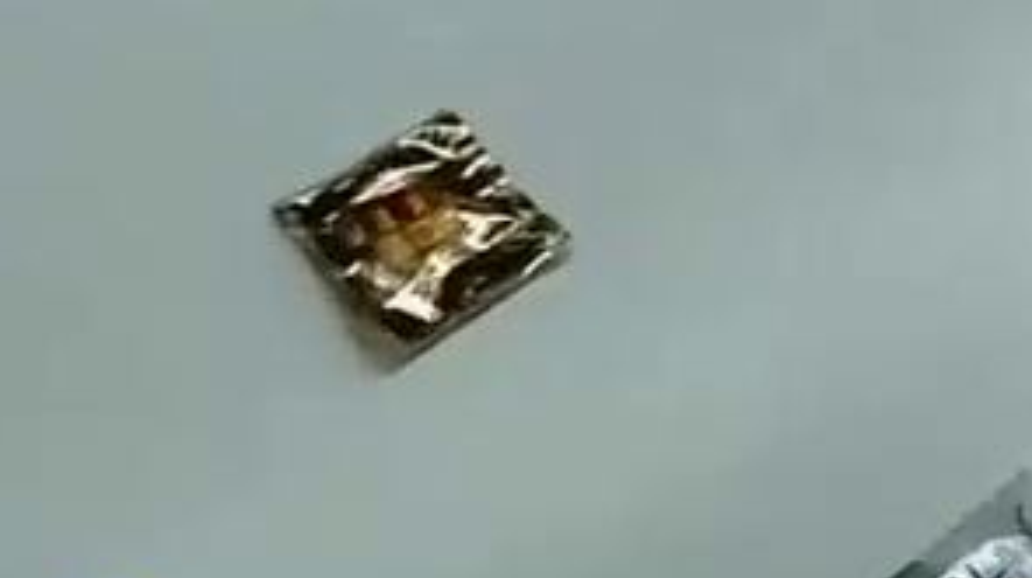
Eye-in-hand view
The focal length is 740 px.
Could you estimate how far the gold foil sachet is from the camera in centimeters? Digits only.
20.3

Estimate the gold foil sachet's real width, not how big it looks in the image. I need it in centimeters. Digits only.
5.9

